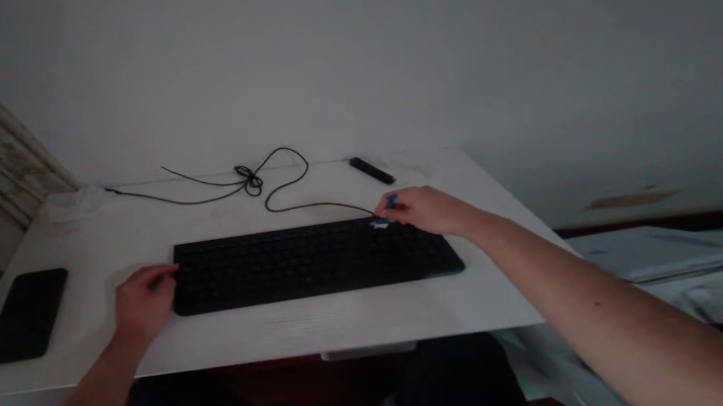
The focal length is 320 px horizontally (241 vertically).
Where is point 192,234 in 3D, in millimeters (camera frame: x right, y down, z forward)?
(-277, 72, 474)

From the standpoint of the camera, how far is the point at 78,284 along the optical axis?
1.230 ft

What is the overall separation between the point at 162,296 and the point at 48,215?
350mm

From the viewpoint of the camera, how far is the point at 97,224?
448mm

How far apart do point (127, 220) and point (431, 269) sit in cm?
50.2

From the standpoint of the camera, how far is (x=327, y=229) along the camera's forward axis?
51.1cm

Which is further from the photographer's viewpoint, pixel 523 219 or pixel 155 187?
pixel 523 219

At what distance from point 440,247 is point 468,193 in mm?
185

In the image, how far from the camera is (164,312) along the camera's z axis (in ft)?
1.12

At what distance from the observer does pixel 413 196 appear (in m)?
0.44

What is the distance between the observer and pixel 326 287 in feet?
1.48

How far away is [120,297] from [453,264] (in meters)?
0.46

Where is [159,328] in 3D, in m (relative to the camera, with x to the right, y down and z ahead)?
(-0.242, 0.207, 0.336)

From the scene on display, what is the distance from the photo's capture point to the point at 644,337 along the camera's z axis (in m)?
0.29

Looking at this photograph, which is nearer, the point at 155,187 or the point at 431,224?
the point at 431,224

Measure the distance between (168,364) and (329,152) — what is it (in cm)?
54.3

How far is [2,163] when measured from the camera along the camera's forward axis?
1.188 feet

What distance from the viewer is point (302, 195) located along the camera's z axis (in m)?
0.59

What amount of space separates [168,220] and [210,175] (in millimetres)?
149

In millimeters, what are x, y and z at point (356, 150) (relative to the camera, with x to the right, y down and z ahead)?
(-15, -147, 686)
